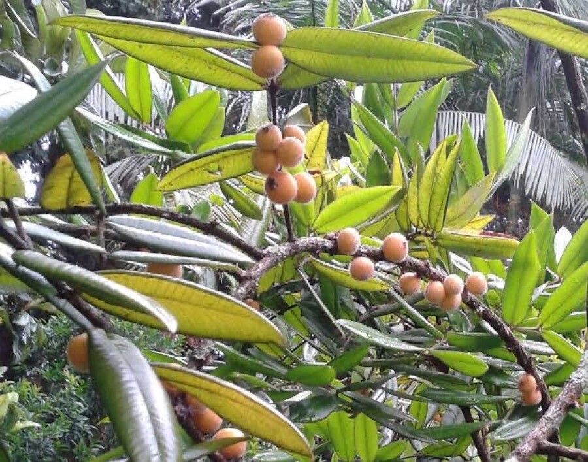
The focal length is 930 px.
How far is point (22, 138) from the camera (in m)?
0.526
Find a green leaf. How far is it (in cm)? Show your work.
Pixel: (153, 31)
Opposite edges: (57, 19), (255, 45)
Size in the image = √((255 − 57)² + (45 − 19)²) = 200 px
Real size ≈ 12.0 cm
Depth = focal length × real size / size in the image = 930 × 12.0 / 200 = 55.8 cm
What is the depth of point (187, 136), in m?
0.813
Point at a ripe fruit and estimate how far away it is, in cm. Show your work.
Pixel: (78, 353)
Opposite edges: (76, 335), (80, 372)
Size in the image = √((80 − 76)² + (372 − 335)²) = 37 px
Real size ≈ 2.0 cm
Depth = focal length × real size / size in the image = 930 × 2.0 / 37 = 50.3 cm
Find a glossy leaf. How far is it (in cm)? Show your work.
Pixel: (368, 56)
Opposite edges: (281, 47), (472, 66)
Size in the image = √((472 − 281)² + (66 − 47)²) = 192 px
Real size ≈ 12.5 cm
Depth = focal length × real size / size in the image = 930 × 12.5 / 192 = 60.5 cm
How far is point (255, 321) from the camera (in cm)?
51.2
